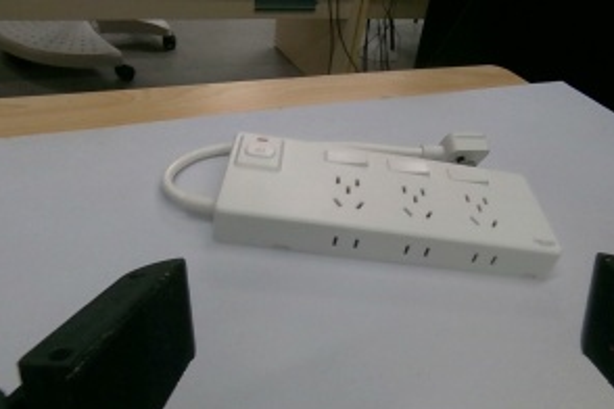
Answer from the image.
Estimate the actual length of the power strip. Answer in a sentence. I'd put the power strip at 21.0 cm.
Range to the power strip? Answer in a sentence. I'd estimate 27.7 cm.
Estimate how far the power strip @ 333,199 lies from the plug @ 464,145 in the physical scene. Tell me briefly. Close to 12.7 cm.
